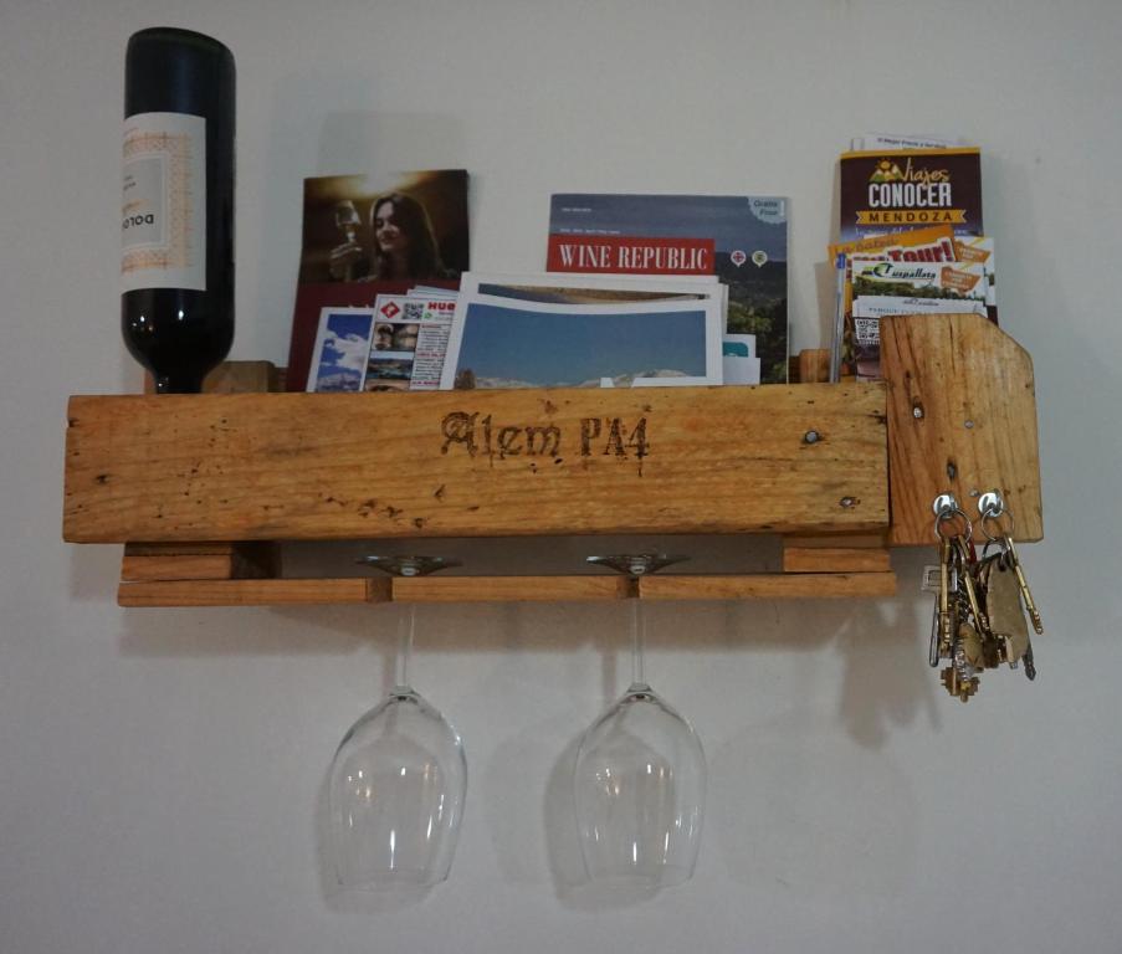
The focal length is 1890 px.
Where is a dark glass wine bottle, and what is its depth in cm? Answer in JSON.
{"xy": [178, 206], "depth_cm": 129.2}
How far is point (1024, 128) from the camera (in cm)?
144.1
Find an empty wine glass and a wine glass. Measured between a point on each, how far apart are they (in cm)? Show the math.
Empty wine glass: pixel (639, 784), depth ≈ 128.1 cm
Wine glass: pixel (396, 788), depth ≈ 129.1 cm
Gap in the image plane ≈ 16.5 cm
Depth gap = 129.1 − 128.1 = 1.0 cm
Straight-line distance = √(gap in the image plane² + depth gap²) = √(16.5² + 1.0²) = 16.5 cm
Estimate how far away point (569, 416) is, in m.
1.260
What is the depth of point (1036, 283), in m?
1.425
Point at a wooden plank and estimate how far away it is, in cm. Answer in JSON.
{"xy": [474, 465], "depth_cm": 126.2}
